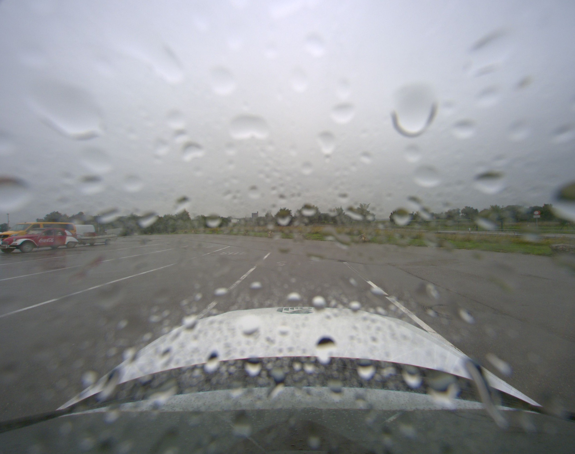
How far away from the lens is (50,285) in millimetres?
5809

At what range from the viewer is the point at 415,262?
815 centimetres

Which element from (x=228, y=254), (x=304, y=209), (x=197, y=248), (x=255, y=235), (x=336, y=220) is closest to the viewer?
(x=228, y=254)

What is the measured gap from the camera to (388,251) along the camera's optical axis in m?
11.1

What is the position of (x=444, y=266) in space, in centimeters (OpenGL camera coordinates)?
(520, -136, -731)

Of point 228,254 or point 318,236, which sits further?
point 318,236

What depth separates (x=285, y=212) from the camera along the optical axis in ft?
251

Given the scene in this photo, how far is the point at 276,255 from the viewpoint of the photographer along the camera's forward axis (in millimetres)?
11067

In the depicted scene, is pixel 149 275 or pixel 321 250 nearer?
pixel 149 275

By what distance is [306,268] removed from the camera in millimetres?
7716

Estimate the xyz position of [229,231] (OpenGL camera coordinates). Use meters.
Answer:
(-9.32, -0.87, -32.02)

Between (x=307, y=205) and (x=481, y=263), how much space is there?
2028 inches

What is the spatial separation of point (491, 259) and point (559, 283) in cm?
339

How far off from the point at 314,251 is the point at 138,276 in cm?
833

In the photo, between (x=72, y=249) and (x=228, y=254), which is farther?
(x=72, y=249)

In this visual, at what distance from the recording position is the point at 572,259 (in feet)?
24.4

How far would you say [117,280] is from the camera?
621 cm

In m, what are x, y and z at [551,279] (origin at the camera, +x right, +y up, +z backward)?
(6.45, -1.31, -5.33)

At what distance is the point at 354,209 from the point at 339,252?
57.0 m

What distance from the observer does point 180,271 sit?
24.5 feet

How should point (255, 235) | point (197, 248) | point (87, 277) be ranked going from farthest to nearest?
point (255, 235) > point (197, 248) > point (87, 277)

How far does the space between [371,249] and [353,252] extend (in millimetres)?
1369

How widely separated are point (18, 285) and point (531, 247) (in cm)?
1904
